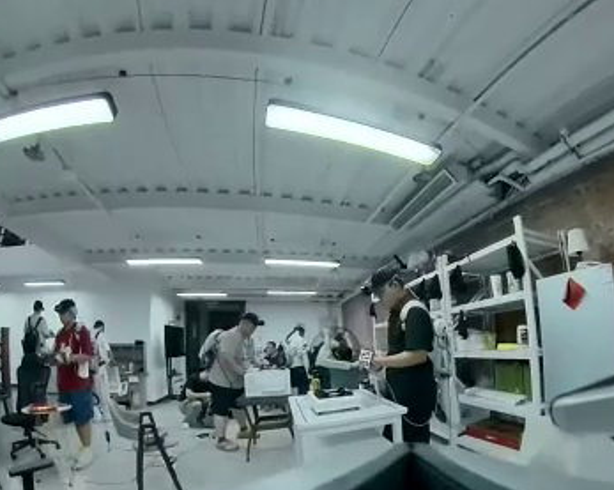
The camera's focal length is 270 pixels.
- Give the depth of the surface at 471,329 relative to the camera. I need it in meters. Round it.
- About 1.91 m.
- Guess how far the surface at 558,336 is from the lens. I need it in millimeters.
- About 1042 mm.
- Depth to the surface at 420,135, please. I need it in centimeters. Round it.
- About 217 cm.
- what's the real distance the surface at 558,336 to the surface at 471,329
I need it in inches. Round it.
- About 35 in.
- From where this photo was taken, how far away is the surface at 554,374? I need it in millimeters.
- About 998 mm.
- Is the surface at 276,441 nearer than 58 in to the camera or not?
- No.
